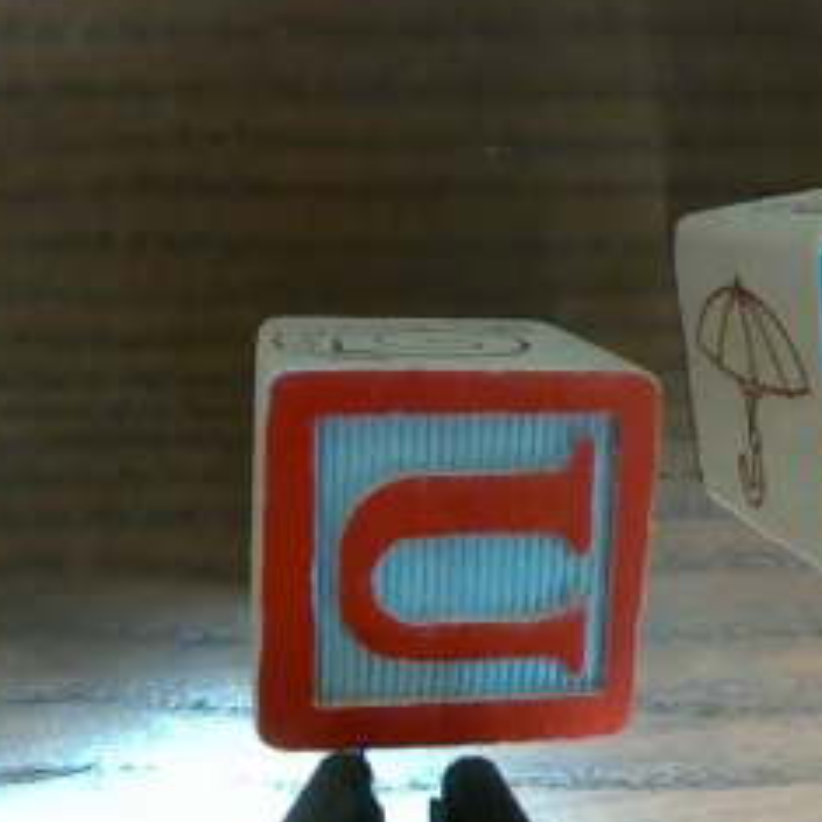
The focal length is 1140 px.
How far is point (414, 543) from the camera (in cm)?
8.3
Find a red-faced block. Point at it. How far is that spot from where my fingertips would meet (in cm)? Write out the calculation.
Where the fingertips would meet: pixel (394, 817), depth ≈ 9.5 cm
Red-faced block: pixel (456, 431), depth ≈ 8.2 cm
Forward = object depth − fingertip depth = 8.2 − 9.5 = -1.3 cm
Right of the fingertips ≈ 0.5 cm
Down from the fingertips ≈ -3.3 cm
Total distance = √(forward² + right² + down²) = √((-1.3)² + 0.5² + (-3.3)²) = 3.6 cm
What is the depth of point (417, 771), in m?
0.12
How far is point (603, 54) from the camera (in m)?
0.11
